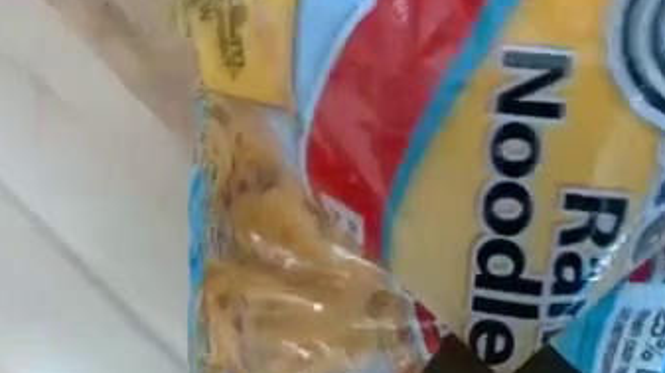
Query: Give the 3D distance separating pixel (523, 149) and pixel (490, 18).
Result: 1.7 centimetres
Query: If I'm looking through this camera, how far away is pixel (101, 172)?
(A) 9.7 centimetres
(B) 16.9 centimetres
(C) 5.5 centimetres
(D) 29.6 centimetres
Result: B
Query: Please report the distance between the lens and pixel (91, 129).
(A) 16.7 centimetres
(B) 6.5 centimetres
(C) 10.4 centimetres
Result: A
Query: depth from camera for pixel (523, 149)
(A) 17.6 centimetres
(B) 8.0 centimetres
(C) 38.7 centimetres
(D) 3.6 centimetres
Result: B
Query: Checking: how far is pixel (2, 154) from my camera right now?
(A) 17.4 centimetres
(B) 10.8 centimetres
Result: A
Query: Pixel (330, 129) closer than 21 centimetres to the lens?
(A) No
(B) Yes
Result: B
